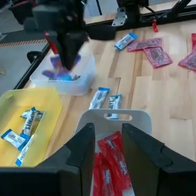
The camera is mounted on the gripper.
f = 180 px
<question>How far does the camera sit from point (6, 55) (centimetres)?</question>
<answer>307.1 cm</answer>
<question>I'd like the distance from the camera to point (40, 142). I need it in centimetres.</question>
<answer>39.9 cm</answer>
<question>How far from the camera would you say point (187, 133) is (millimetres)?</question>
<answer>354 mm</answer>
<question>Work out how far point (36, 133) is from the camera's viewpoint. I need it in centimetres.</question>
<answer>38.6 cm</answer>
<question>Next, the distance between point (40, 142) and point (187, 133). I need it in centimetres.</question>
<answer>31.5 cm</answer>
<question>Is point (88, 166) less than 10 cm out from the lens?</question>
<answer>yep</answer>
